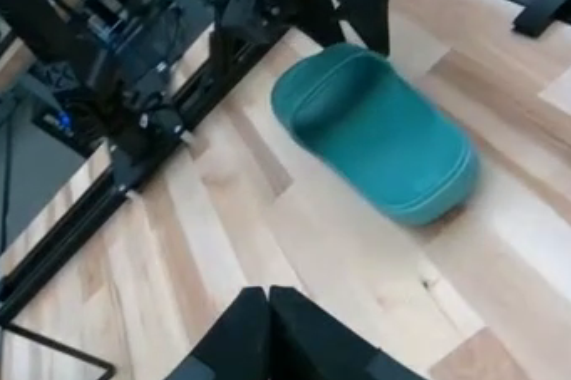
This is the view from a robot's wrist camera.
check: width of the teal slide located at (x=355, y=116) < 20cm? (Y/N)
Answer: Y
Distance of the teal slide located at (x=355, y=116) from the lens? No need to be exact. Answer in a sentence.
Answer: It's roughly 46cm from the lens.
